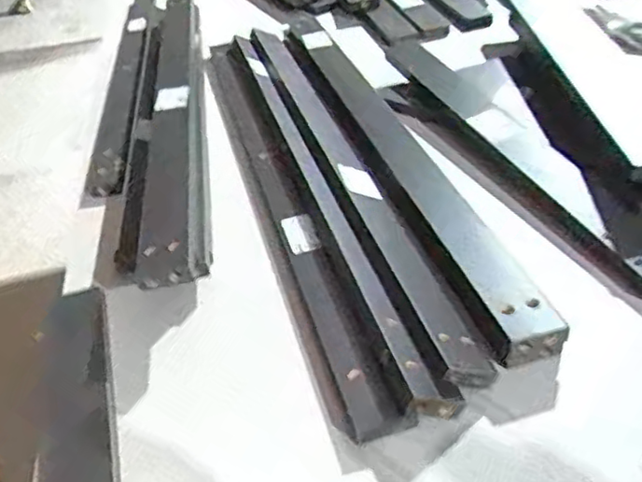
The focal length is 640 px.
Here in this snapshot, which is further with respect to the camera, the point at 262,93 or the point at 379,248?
the point at 262,93

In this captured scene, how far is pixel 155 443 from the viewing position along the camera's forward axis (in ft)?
1.678

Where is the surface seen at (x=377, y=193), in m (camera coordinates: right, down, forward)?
(0.062, -0.052, 0.708)

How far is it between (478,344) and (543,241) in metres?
0.195

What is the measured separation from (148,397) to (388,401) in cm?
20.7

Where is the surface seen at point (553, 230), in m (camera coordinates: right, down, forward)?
(0.241, -0.011, 0.674)

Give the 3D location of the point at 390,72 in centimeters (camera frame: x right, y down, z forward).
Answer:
(10.9, -26.5, 101.8)

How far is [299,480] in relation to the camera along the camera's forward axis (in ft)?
1.540

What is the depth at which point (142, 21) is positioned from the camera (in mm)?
1270

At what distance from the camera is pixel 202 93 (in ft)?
3.331

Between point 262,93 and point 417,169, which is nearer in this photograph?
point 417,169

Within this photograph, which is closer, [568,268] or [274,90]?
[568,268]

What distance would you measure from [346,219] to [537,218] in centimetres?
20.5

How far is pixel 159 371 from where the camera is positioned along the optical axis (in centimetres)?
56.9

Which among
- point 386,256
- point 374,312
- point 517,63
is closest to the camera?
point 374,312

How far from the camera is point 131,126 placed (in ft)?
2.994

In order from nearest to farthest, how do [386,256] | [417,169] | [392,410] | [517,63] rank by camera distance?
[392,410], [386,256], [417,169], [517,63]

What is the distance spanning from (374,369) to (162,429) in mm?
180

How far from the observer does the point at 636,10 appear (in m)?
1.324

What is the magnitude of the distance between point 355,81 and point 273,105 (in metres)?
0.131

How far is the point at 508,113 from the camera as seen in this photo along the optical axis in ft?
2.667

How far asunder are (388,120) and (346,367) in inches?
17.04

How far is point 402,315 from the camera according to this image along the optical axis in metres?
0.542
